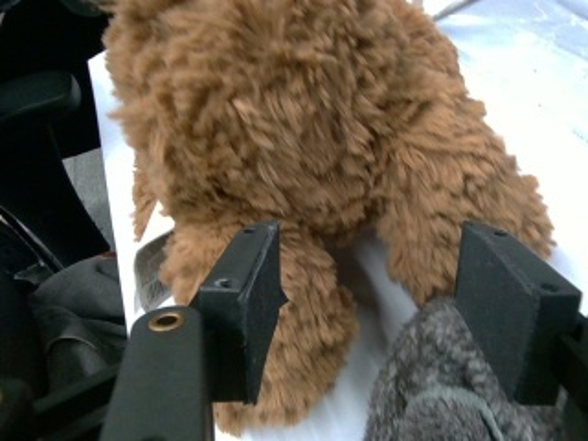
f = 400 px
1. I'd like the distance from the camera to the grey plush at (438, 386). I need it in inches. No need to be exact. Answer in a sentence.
I'd say 6 inches.
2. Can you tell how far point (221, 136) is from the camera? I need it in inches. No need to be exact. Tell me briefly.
Looks like 6 inches.
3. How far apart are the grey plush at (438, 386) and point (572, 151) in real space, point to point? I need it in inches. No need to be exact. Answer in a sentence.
It comes to 7 inches.
